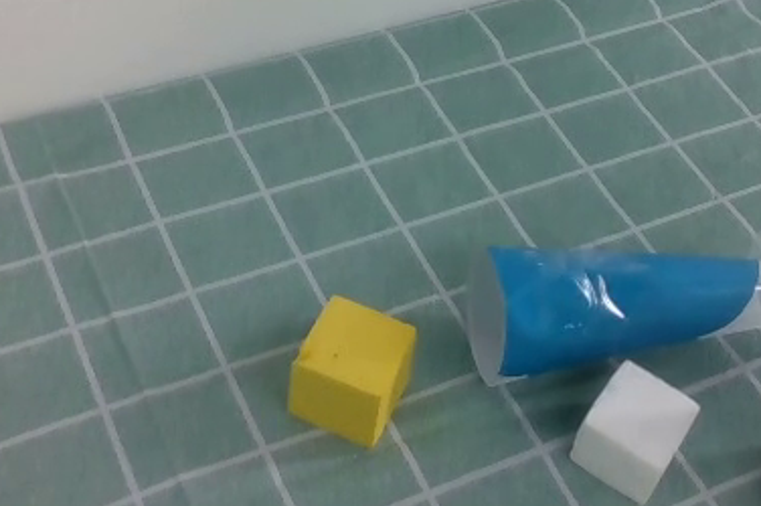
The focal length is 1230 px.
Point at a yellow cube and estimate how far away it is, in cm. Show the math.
Pixel: (349, 377)
Endpoints: (326, 428), (378, 311)
Span in pixels = sqrt((378 - 326)^2 + (428 - 311)^2) = 128 px
Actual span: about 4.8 cm
Depth = focal length * actual span / span in pixels = 1230 * 4.8 / 128 = 46.1 cm
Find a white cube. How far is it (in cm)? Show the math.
Pixel: (638, 424)
Endpoints: (604, 480), (662, 383)
Span in pixels = sqrt((662 - 604)^2 + (480 - 383)^2) = 113 px
Actual span: about 4.2 cm
Depth = focal length * actual span / span in pixels = 1230 * 4.2 / 113 = 45.7 cm
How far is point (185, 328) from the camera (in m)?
0.49
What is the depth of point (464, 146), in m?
0.58
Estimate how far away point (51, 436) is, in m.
0.45
